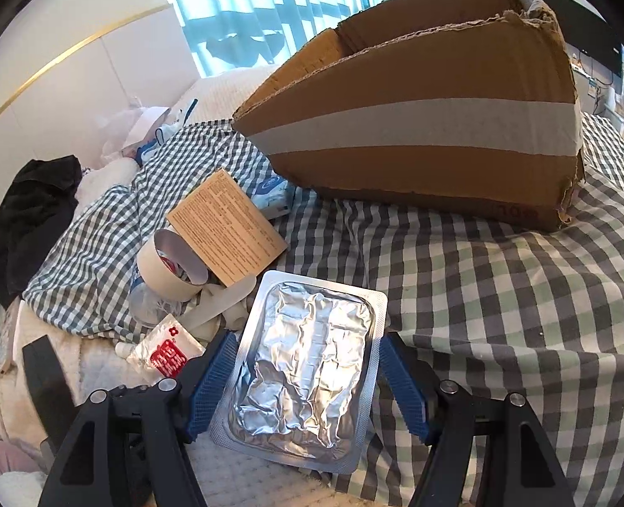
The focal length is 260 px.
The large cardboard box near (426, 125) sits 11 centimeters from the camera.
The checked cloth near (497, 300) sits 10 centimeters from the camera.
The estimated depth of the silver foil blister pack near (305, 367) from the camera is 10 centimeters.
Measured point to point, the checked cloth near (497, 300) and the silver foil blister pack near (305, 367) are 9 centimeters apart.
